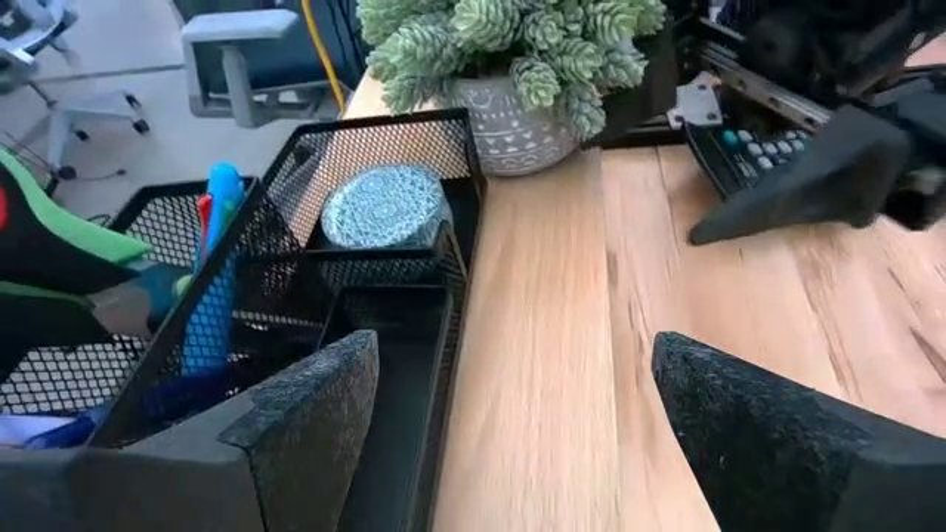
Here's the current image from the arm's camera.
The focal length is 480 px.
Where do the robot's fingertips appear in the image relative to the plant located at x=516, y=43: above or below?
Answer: The robot's fingertips appear below the plant located at x=516, y=43 in the image.
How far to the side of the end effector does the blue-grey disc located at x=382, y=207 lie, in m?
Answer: It's 0.056 m to the left.
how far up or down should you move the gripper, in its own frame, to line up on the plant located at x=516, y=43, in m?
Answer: Shift 0.081 m up.
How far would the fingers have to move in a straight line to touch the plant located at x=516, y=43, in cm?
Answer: I'd put it at 19.0 cm.
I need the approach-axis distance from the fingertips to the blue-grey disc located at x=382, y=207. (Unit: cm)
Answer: 13.2 cm more.
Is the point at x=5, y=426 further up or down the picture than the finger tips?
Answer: The point at x=5, y=426 is further down in the picture.
